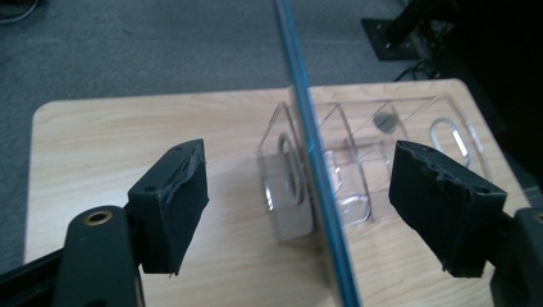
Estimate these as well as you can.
Of pixel column 60, row 182 and pixel column 534, row 170, the one in front from the camera's view is pixel column 60, row 182.
The nearer to the camera, of pixel column 108, row 228 and pixel column 410, row 280, is pixel column 108, row 228.
From the viewpoint of this photo, pixel column 209, row 165 is 0.402 m away.
